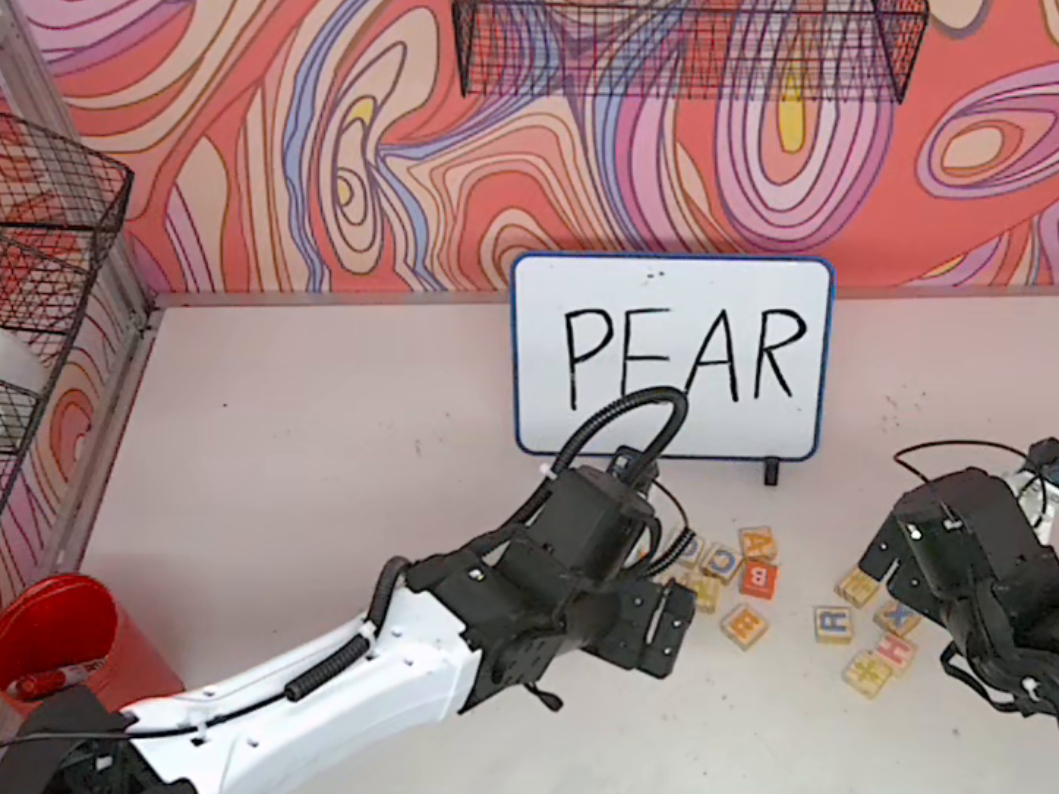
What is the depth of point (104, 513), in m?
1.050
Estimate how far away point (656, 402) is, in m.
0.663
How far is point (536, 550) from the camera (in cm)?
65.2
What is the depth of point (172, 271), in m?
1.234
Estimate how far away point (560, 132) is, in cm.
111.0
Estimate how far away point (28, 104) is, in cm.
103.4
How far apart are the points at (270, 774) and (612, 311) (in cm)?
60.4
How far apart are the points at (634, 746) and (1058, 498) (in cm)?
40.0
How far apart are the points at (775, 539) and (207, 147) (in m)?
0.700
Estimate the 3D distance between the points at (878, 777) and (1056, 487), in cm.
32.2
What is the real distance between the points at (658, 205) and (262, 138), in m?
0.421
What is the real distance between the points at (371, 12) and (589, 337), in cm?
36.5
